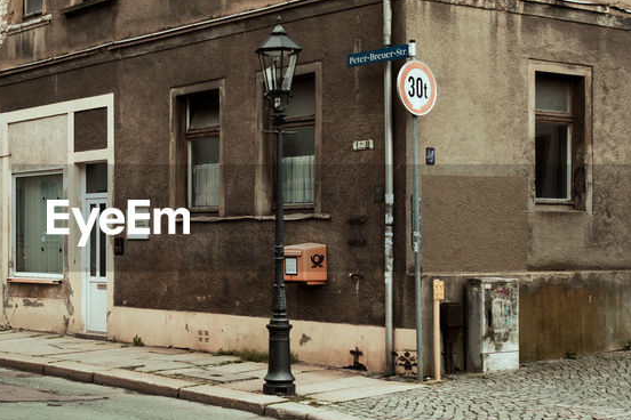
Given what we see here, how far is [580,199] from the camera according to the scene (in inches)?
611

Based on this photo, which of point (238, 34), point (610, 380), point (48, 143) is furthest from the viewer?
point (48, 143)

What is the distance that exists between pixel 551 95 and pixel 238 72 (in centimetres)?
408

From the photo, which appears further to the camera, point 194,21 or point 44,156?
point 44,156

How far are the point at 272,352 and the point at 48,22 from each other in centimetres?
957

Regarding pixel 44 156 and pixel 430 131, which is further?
pixel 44 156

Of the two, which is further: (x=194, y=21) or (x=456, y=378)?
(x=194, y=21)

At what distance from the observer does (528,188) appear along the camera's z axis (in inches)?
585

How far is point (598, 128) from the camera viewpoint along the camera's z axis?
51.4 feet

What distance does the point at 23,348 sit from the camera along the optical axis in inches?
688

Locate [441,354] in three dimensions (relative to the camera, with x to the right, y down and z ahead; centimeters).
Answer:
(142, 163, 1366)

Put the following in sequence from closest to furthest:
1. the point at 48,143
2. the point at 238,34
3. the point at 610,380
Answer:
1. the point at 610,380
2. the point at 238,34
3. the point at 48,143

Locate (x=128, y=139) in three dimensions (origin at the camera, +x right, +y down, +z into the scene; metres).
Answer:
(-2.82, -1.06, 17.93)

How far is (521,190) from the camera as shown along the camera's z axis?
14.8 metres

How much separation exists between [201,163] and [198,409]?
215 inches

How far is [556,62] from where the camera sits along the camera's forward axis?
50.0 feet

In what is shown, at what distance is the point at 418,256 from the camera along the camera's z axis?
13.2 m

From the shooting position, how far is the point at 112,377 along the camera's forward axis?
14156 mm

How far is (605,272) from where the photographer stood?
50.9 feet

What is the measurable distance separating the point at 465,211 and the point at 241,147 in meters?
3.38

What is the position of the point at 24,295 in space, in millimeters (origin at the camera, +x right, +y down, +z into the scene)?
(-5066, 1484, 20559)

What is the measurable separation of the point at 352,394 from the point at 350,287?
6.58 feet

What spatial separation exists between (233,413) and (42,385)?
306 centimetres
